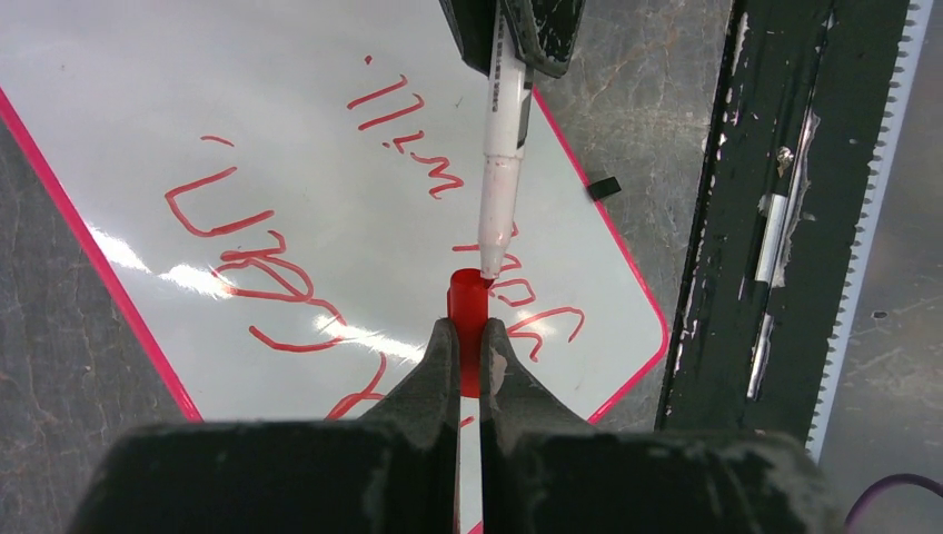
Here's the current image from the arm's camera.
[request] Would you say the red marker at (466, 297) is farther from the viewer than the board at (250, 134), or closer to the viewer?
[reply] closer
[request] Horizontally in the photo, is the path from the red marker at (466, 297) to the board at (250, 134) to the right or to the left?
[reply] left
[request] which way does the white marker at (508, 80) need to move to get to the board at (250, 134)? left or right?
[reply] left
[request] In camera depth, does carrying the white marker at (508, 80) to the board at (250, 134) take it farther from the lens or closer to the lens?
[reply] farther
[request] If the red marker at (466, 297) is your reference, is the board at (250, 134) up or down in this image?
[reply] up
[request] in the picture, is the red marker at (466, 297) down or up relative to the white marker at (508, 80)?
[reply] down
